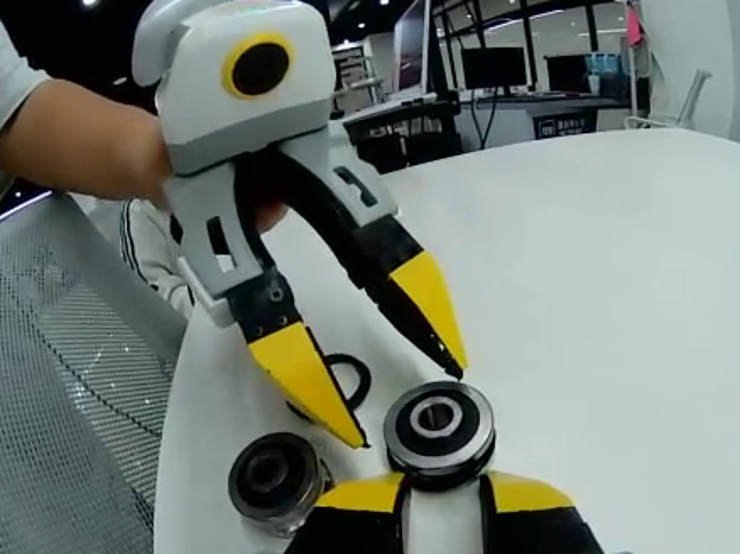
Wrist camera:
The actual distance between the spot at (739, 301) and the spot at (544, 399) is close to 0.158 m.
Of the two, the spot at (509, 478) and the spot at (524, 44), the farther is the spot at (524, 44).
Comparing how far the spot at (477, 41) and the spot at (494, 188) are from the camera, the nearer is the spot at (494, 188).
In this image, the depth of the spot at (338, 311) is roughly 0.246 m.
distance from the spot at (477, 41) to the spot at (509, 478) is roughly 5.049 m
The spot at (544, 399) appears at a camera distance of 0.135 m.
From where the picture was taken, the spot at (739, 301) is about 0.133 m away.
